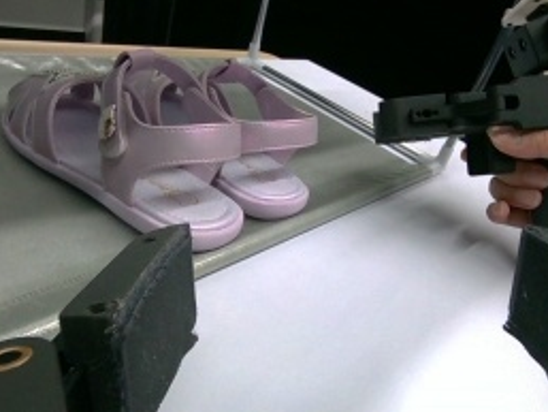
Tell me whether pixel column 54, row 317 is closer to the camera than pixel column 480, row 272.
(A) No (B) Yes
(B) Yes
How far from pixel column 210, row 186 is pixel column 335, row 148?
(A) 4.1 centimetres (B) 17.6 centimetres (C) 36.5 centimetres (D) 8.5 centimetres
(B) 17.6 centimetres
Please tell me the depth of pixel column 9, row 276 as seen from the camera.
(A) 19.7 centimetres (B) 13.0 centimetres
(A) 19.7 centimetres
what depth is pixel column 210, row 186 at
(A) 5.5 centimetres (B) 12.0 centimetres (C) 26.1 centimetres (D) 2.5 centimetres
(C) 26.1 centimetres
So how far away from us is pixel column 412, row 385 in this picture?
(A) 11.3 centimetres (B) 36.8 centimetres (C) 20.4 centimetres (D) 66.3 centimetres
(C) 20.4 centimetres
Depth order question: does pixel column 504, row 278 come after pixel column 335, row 148 going away from the camera?
(A) Yes (B) No
(B) No
Pixel column 9, row 276 from pixel column 504, row 278, distance?
(A) 67.2 centimetres (B) 28.7 centimetres (C) 18.7 centimetres (D) 43.9 centimetres
(B) 28.7 centimetres
